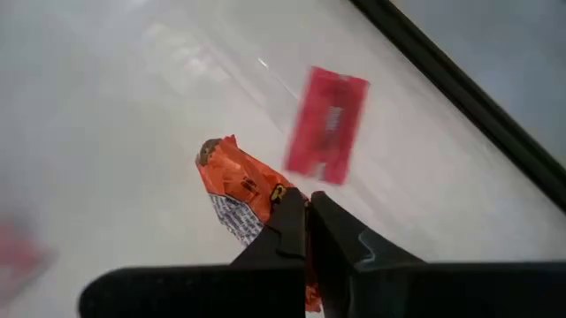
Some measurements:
[INFO] the orange candy packet at (x=237, y=187) depth from viewpoint: 11.0 cm
[INFO] the spot at (x=355, y=209) depth from viewpoint: 27.1 cm
[INFO] the spot at (x=346, y=161) distance from viewpoint: 27.5 cm
[INFO] the spot at (x=346, y=161) ↔ the orange candy packet at (x=237, y=187) distance: 18.3 cm
[INFO] the spot at (x=557, y=213) depth value: 26.4 cm
[INFO] distance from the spot at (x=257, y=26) to the spot at (x=66, y=200): 26.5 cm
[INFO] depth reading for the spot at (x=66, y=200): 28.3 cm
